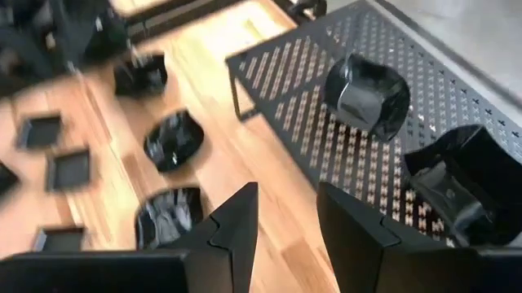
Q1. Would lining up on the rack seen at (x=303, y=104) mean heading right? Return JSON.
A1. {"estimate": true}

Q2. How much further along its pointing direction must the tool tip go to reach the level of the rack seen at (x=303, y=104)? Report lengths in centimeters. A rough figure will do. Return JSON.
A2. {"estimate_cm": 19}

